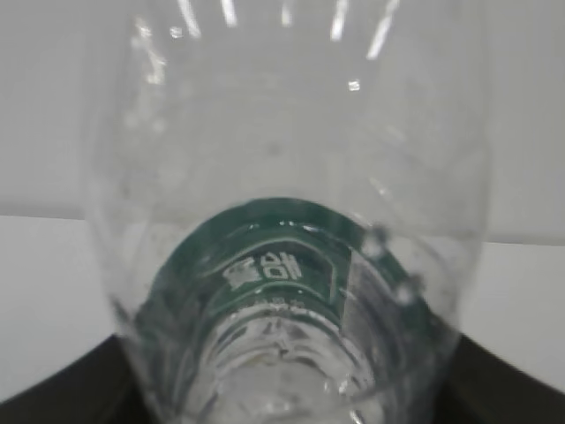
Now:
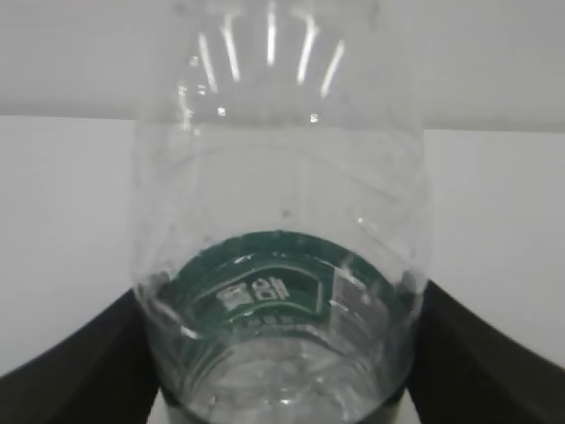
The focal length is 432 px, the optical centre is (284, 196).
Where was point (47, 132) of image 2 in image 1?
[46, 240]
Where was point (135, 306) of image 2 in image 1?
on the gripper
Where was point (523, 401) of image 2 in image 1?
on the gripper
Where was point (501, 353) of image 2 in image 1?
on the gripper
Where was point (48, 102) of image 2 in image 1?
[43, 204]
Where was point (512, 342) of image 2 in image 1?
on the gripper
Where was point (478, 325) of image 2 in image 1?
on the gripper
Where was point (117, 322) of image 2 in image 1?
on the gripper
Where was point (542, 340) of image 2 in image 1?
out of view
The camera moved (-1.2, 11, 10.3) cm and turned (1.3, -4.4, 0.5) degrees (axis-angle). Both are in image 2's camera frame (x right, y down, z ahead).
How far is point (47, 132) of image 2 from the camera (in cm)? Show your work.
Same point in image 1: (46, 240)
Lens distortion: small
Corrected for the turn = (46, 240) rotated by (-1.3, 4.4, -0.5) degrees = (87, 250)
Disparity in y = 250 - 132 = 118 px
Pixels from centre = 250 - 196 = 54 px
Depth = (focal length × move down - pixels from centre × move ahead) / disparity = (432 × 11 - 54 × 10.3) / 118 = (4752 - 556.2) / 118 = 4195.8 / 118 = 35.6 cm
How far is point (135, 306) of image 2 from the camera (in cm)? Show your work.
Same point in image 1: it moves with the camera, so can't triangulate
Estimated depth ≈ 9.6 cm
